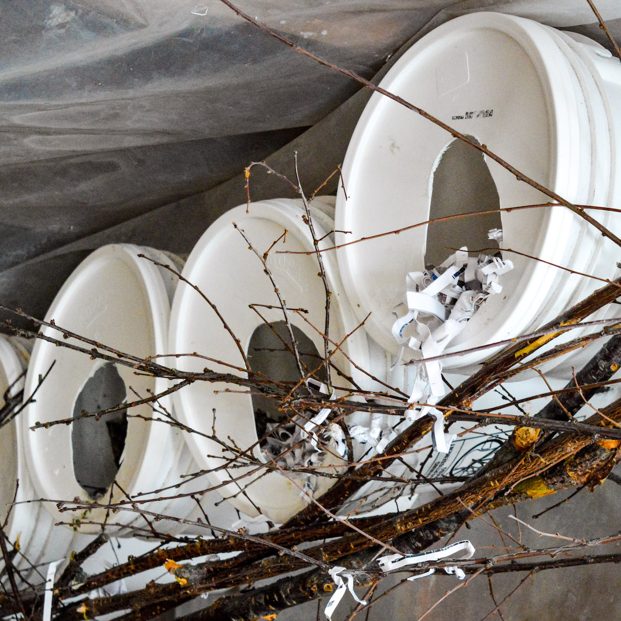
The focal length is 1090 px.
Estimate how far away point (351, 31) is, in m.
1.013
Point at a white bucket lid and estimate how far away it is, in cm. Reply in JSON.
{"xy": [517, 127], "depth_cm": 85.7}
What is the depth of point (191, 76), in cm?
104.9
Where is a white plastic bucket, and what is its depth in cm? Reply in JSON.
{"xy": [252, 330], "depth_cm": 108.5}
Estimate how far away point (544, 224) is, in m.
0.811
